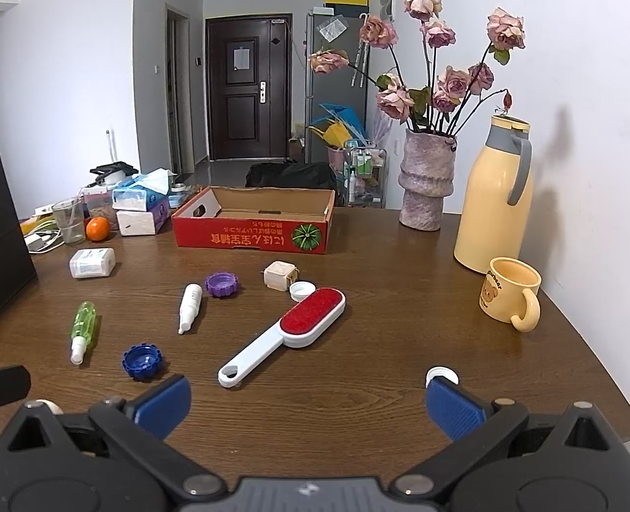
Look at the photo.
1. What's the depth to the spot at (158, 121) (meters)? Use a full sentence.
Looking through the camera, the spot at (158, 121) is about 3.240m away.
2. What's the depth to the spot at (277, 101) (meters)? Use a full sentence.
Looking through the camera, the spot at (277, 101) is about 4.745m away.
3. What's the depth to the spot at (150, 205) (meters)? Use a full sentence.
Looking through the camera, the spot at (150, 205) is about 0.805m away.
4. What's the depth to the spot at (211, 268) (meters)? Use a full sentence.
Looking through the camera, the spot at (211, 268) is about 0.680m away.
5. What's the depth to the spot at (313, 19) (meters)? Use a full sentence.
Looking through the camera, the spot at (313, 19) is about 2.793m away.
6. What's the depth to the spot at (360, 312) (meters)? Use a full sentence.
Looking through the camera, the spot at (360, 312) is about 0.565m away.
